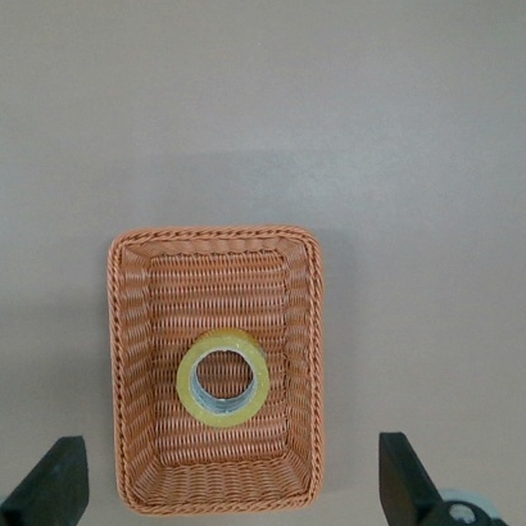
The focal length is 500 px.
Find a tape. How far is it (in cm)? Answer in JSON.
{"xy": [189, 382], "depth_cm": 58.7}
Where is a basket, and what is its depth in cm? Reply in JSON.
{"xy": [216, 506], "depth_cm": 58.7}
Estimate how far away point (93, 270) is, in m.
0.62
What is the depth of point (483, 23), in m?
0.61
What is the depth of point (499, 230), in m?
0.64
